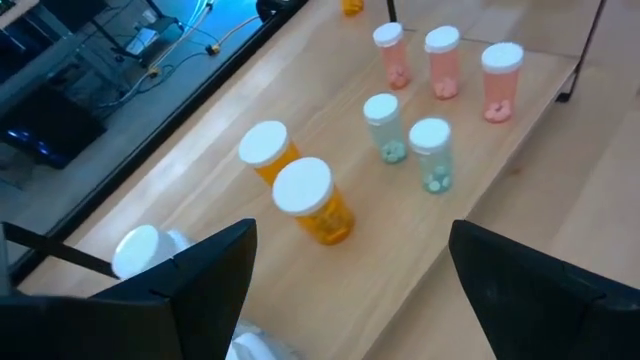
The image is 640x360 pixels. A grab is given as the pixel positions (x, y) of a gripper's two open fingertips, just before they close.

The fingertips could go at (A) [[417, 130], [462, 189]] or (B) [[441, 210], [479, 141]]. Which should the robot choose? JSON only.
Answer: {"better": "A", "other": "slips"}

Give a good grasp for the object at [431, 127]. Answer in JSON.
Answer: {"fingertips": [[400, 165], [469, 154]]}

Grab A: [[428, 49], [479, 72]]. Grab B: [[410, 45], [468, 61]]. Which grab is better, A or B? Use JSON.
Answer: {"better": "A", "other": "blocked"}

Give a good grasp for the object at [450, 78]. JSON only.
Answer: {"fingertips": [[416, 71], [473, 60]]}

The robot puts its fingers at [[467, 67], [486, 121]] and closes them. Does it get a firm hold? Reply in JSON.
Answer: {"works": false, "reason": "blocked"}

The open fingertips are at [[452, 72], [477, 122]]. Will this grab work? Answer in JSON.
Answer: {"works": false, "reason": "slips"}

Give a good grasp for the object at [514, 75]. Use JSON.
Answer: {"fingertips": [[466, 87], [535, 84]]}

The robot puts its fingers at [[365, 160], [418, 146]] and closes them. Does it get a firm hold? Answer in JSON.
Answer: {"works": false, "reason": "slips"}

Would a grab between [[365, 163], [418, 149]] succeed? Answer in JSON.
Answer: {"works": false, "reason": "slips"}

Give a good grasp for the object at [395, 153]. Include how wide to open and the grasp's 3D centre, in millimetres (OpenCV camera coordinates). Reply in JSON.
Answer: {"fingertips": [[359, 141], [417, 123]], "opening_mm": 49, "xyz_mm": [53, -42, 268]}

